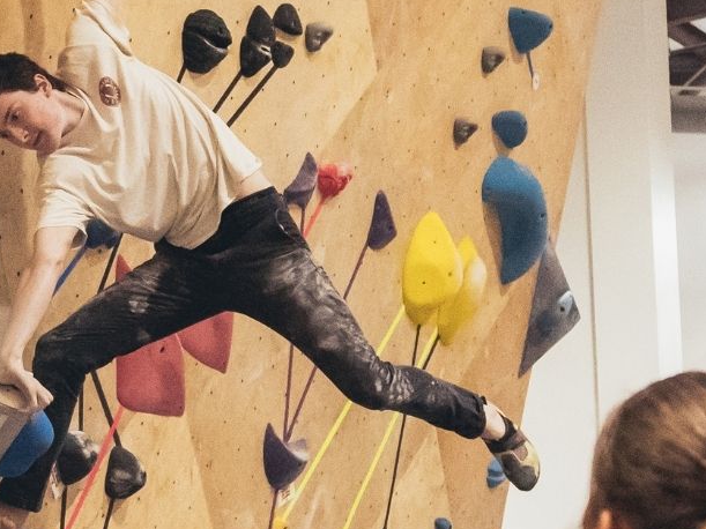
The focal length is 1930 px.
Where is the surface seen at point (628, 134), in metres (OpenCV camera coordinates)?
(1.09, -0.52, 7.70)

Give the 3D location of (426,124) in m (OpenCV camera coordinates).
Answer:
(0.18, -0.35, 4.80)

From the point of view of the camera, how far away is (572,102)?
556 centimetres

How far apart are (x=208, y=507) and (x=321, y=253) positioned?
662 millimetres

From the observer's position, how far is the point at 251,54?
3992 millimetres

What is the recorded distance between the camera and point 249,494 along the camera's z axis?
4.26 metres

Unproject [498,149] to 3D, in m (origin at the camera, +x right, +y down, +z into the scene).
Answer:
(0.39, -0.31, 5.19)

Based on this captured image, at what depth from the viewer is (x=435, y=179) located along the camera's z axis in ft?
16.1

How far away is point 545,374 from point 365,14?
3630 mm

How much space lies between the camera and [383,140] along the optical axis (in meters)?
4.61

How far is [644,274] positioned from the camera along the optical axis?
298 inches

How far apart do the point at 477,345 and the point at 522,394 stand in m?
0.34

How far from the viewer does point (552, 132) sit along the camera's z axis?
18.0ft

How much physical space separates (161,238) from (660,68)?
4514 millimetres

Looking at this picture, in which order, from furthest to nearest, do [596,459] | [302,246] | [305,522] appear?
[305,522] > [302,246] > [596,459]

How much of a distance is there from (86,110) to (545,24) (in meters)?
2.12

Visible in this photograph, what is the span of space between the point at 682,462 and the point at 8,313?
1928 millimetres

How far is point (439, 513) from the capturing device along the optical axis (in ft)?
17.1

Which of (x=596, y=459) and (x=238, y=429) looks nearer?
(x=596, y=459)

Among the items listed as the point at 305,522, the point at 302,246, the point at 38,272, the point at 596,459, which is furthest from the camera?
the point at 305,522

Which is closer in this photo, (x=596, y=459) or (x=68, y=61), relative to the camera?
(x=596, y=459)

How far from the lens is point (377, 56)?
4520 mm
